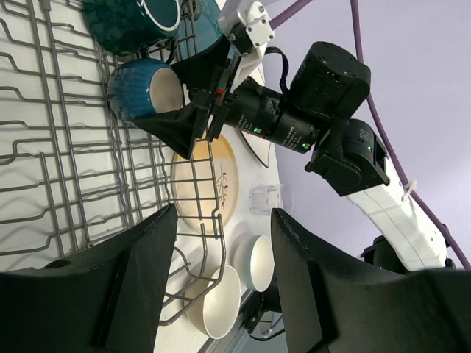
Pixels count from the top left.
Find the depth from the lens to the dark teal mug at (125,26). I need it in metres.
0.340 metres

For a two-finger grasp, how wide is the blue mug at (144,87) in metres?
0.091 metres

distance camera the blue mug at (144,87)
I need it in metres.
0.330 metres

